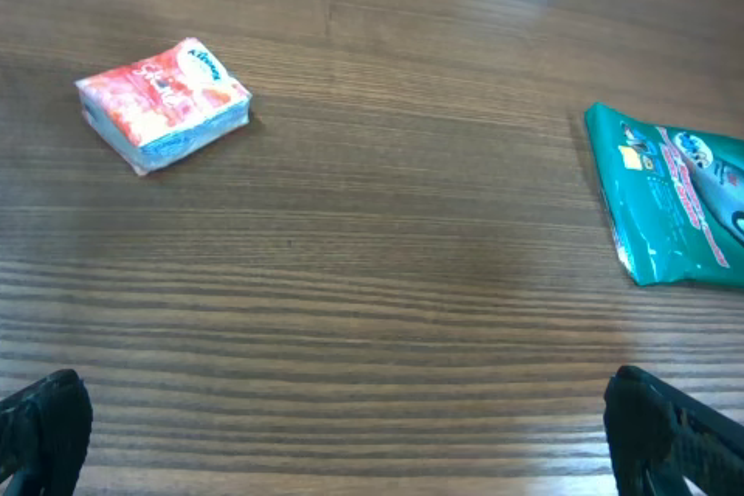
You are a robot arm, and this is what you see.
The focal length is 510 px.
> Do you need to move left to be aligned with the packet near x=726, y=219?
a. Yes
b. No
b
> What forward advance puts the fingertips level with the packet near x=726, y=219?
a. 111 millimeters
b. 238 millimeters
b
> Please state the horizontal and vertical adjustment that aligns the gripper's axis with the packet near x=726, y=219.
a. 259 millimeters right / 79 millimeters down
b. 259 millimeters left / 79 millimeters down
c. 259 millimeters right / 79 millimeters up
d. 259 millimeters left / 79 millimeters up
a
